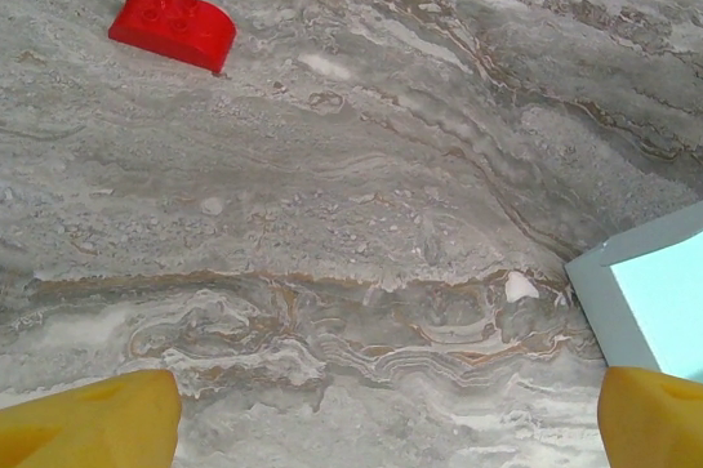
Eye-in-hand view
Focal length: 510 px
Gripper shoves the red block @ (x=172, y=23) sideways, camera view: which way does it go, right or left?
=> left
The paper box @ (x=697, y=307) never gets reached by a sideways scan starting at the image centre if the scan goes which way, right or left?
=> left
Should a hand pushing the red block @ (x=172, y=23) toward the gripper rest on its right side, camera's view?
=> no
